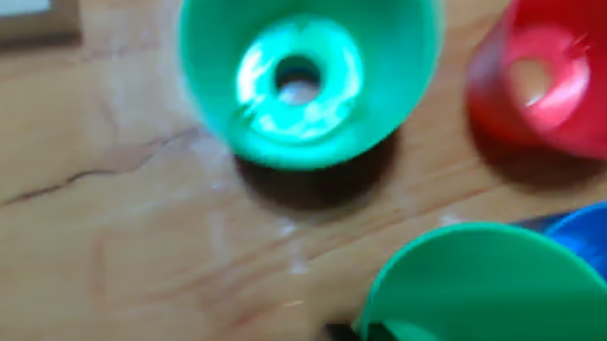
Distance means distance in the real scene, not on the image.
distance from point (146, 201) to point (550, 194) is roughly 0.189 metres
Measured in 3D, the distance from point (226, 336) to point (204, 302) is 0.019 metres.
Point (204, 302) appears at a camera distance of 0.366 metres.
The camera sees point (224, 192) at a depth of 0.366 metres.
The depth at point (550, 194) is 0.370 metres.
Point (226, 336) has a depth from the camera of 0.367 metres.
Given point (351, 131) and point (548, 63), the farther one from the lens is point (548, 63).
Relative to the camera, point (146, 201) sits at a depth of 0.365 metres.
